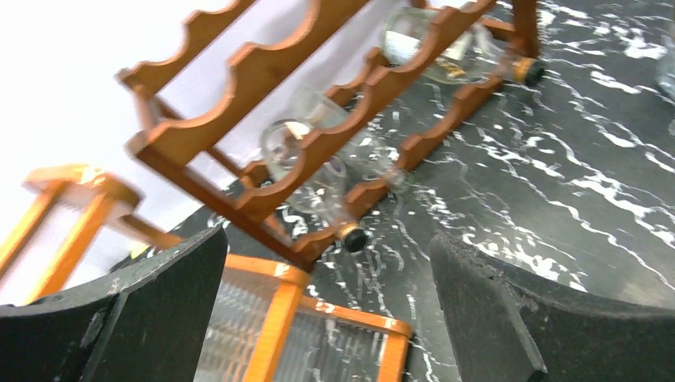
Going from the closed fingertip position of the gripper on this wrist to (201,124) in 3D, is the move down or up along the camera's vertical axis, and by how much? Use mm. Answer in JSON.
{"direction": "up", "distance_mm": 76}

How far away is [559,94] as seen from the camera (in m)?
0.414

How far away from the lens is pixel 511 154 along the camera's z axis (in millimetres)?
405

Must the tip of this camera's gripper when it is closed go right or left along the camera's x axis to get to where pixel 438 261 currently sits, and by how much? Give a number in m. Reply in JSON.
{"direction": "right", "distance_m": 0.045}

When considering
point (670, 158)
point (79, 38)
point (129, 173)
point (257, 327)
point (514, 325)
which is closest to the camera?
point (514, 325)

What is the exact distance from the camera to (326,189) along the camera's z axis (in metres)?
0.458

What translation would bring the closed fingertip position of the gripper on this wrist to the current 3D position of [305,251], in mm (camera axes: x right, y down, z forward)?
(-31, 56, 291)

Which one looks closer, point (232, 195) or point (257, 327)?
point (257, 327)

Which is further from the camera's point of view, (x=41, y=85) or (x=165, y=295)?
(x=41, y=85)

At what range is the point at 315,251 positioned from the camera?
1.479 feet

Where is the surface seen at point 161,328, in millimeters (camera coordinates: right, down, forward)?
(-47, 37, 94)

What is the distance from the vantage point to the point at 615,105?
1.226ft

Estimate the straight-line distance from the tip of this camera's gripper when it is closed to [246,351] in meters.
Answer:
0.163

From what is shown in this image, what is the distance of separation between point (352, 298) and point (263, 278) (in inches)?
6.68

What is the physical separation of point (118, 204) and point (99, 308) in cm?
14.4

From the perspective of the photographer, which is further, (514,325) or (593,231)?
(593,231)

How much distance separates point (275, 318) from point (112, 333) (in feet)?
0.626

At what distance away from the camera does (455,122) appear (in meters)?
0.452

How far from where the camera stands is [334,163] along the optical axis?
0.458 metres

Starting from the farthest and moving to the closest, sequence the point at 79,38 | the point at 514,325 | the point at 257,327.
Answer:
the point at 79,38
the point at 257,327
the point at 514,325

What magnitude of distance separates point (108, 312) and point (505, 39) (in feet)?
1.768

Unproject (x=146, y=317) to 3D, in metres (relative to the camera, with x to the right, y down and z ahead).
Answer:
(-0.047, 0.032, 0.087)

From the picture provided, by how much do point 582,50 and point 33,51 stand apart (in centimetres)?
71.4

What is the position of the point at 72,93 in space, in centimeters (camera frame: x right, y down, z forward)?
(-37.7, -14.7, 49.6)

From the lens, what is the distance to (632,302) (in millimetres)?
283

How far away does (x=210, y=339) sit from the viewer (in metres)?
0.286

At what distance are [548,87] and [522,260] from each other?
0.763 ft
